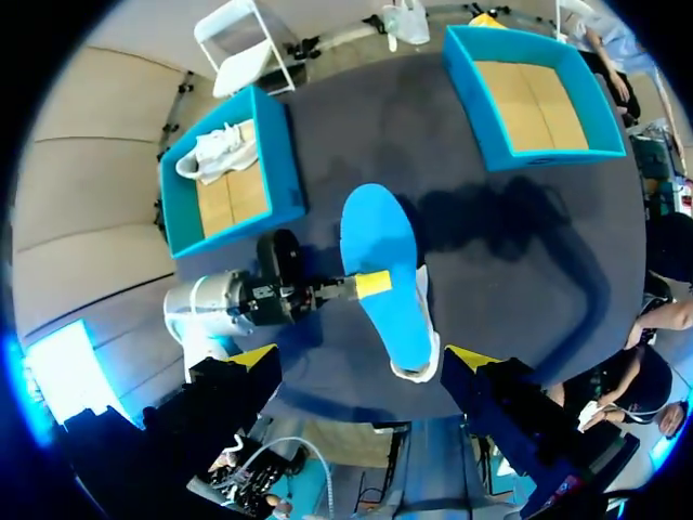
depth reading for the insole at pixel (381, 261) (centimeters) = 26.0
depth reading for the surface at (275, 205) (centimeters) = 37.4
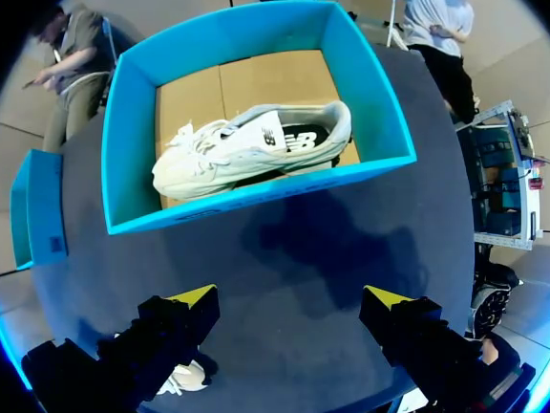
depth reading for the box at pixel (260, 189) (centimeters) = 18.0
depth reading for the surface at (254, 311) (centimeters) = 31.6
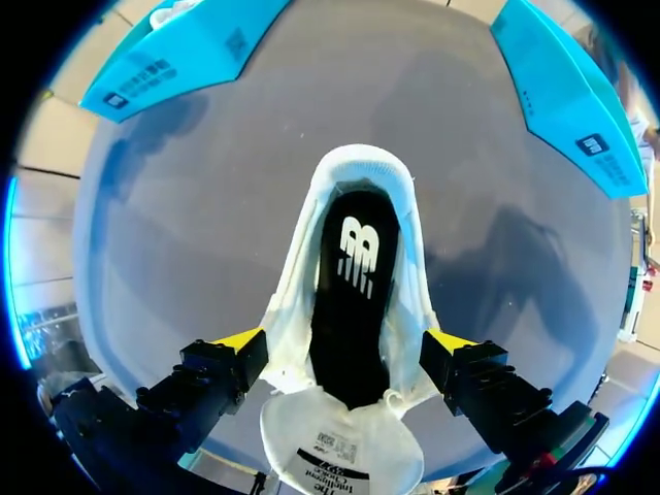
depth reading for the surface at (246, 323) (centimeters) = 20.7
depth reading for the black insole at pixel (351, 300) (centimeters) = 16.4
